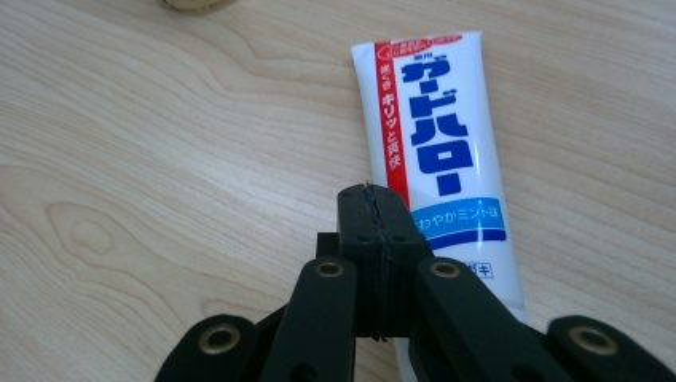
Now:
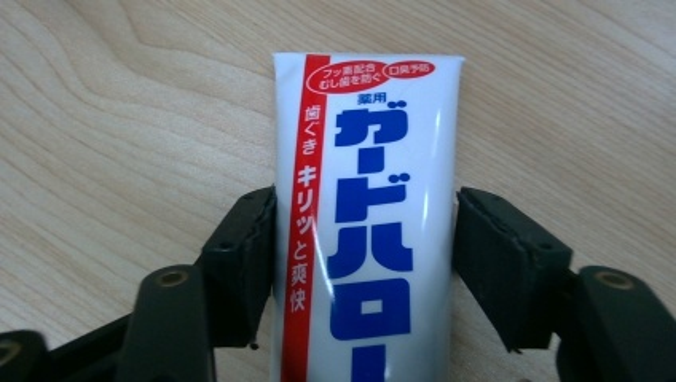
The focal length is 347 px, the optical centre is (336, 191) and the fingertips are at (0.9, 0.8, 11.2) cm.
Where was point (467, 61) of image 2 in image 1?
[485, 39]
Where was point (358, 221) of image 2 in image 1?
[427, 116]
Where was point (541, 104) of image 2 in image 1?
[544, 57]
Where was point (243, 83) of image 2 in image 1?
[329, 72]
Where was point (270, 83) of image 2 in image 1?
[348, 70]
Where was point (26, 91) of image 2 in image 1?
[186, 95]
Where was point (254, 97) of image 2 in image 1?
[338, 79]
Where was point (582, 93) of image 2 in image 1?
[573, 46]
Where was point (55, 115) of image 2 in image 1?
[206, 106]
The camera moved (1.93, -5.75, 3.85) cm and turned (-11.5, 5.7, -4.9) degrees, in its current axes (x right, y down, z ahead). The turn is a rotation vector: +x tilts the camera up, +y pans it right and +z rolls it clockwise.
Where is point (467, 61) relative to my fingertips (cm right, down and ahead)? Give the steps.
Same point in image 1: (485, 39)
Lens distortion: small
Corrected for the turn = (485, 39) rotated by (11.5, -5.7, 4.9) degrees = (476, -31)
Parallax in y = -31 - 61 = -92 px
Pixels from centre = -31 - 191 = -222 px
Depth = (focal length * move down - pixels from centre * move ahead) / parallax = (347 * (-5.75) - (-222) * 3.85) / (-92) = (-1995.25 - (-854.7)) / (-92) = -1140.55 / (-92) = 12.4 cm
Right of the camera = (x - centre x) * depth / focal length = (467 - 336) * 12.4 / 347 = 4.7 cm
Down from the camera = (y - centre y) * depth / focal length = (61 - 191) * 12.4 / 347 = -4.6 cm
Offset = (right, down, depth) - fingertips = (4.7, -4.6, 12.4) - (0.9, 0.8, 11.2) = (3.8, -5.4, 1.2) cm
Between the fingers? no
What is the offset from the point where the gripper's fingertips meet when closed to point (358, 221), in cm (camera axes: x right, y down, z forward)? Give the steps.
Same point in image 1: (427, 116)
Lens distortion: small
Corrected for the turn = (427, 116) rotated by (11.5, -5.7, 4.9) degrees = (405, 49)
Parallax in y = 49 - 221 = -172 px
Pixels from centre = 49 - 191 = -142 px
Depth = (focal length * move down - pixels from centre * move ahead) / parallax = (347 * (-5.75) - (-142) * 3.85) / (-172) = (-1995.25 - (-546.7)) / (-172) = -1448.55 / (-172) = 8.4 cm
Right of the camera = (x - centre x) * depth / focal length = (358 - 336) * 8.4 / 347 = 0.5 cm
Down from the camera = (y - centre y) * depth / focal length = (221 - 191) * 8.4 / 347 = 0.7 cm
Offset = (right, down, depth) - fingertips = (0.5, 0.7, 8.4) - (0.9, 0.8, 11.2) = (-0.4, -0.1, -2.8) cm
Between the fingers? maybe
